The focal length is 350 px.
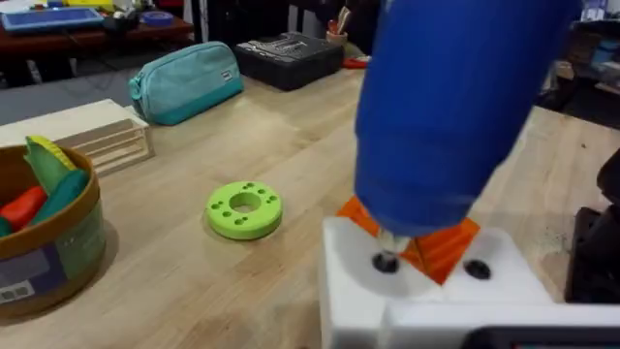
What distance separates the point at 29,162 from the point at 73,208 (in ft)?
0.289

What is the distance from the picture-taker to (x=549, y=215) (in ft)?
1.607

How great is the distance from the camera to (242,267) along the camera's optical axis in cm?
36.8

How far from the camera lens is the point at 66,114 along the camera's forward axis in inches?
19.13

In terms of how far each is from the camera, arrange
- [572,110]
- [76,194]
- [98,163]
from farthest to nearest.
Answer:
[572,110], [98,163], [76,194]

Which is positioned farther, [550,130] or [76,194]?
[550,130]

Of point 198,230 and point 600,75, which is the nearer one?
point 198,230

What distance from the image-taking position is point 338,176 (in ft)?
1.697

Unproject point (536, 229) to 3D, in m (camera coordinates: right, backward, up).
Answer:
(0.301, -0.464, -0.067)

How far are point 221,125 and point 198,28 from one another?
2.359 metres

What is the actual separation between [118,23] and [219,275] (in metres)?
1.274

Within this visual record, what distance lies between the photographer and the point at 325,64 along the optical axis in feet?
2.726

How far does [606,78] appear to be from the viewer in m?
1.472

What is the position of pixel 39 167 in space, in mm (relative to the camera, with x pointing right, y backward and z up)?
(-242, -318, 10)

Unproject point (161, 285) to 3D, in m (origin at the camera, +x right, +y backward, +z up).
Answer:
(-0.141, -0.340, -0.103)

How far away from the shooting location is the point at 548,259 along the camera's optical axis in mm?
421

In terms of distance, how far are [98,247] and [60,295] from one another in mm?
47

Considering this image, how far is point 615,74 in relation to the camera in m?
1.458

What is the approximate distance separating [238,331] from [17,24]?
4.667ft

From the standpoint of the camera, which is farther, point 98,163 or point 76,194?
point 98,163

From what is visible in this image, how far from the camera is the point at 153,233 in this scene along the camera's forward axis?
15.49 inches

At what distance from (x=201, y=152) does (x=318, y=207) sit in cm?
20.6

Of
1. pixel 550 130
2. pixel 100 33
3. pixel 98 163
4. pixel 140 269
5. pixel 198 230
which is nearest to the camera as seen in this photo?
pixel 140 269
